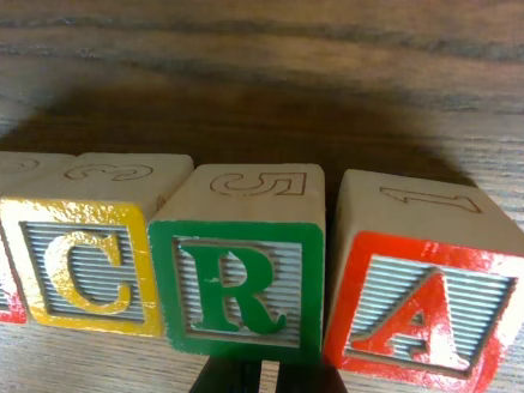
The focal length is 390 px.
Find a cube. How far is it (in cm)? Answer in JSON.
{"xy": [444, 270], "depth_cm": 6.2}
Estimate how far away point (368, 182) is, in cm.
8.0
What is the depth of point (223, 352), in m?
0.07
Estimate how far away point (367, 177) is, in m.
0.08
